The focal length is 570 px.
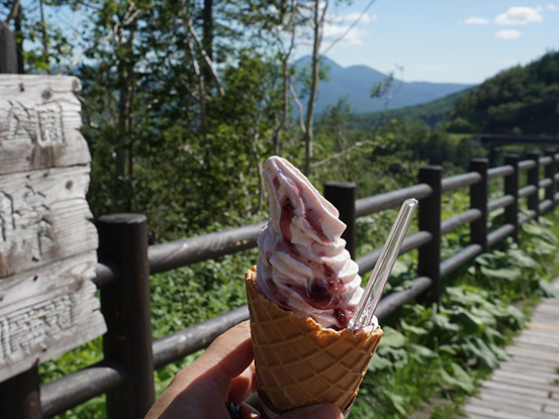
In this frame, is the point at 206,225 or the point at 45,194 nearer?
the point at 45,194

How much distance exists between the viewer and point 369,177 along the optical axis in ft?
56.4

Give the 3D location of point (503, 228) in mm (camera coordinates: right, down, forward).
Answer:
(2393, 189, 6586)

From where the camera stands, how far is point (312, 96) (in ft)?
38.0

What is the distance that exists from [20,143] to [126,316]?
83 cm

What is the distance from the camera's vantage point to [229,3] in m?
12.5

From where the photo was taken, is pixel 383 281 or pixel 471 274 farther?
pixel 471 274

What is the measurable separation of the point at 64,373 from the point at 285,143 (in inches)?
340

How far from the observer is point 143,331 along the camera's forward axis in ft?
7.19

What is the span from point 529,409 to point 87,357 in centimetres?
271

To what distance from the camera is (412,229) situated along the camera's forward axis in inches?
262

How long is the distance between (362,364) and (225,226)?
25.2 feet

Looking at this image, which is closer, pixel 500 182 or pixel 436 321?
pixel 436 321

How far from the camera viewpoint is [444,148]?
169ft

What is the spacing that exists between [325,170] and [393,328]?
8.62 metres

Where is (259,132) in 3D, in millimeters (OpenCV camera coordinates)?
(-387, -1416, 10456)

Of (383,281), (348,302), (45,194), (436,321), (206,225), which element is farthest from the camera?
(206,225)

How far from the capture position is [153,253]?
229cm

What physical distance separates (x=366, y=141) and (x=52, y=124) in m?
10.9

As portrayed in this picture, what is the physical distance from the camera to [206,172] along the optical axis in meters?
10.5

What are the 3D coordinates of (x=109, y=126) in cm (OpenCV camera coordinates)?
(-395, -193, 1283)

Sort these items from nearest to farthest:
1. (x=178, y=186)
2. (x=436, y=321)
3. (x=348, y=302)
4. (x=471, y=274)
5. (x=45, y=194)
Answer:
(x=348, y=302)
(x=45, y=194)
(x=436, y=321)
(x=471, y=274)
(x=178, y=186)

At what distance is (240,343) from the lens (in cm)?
131
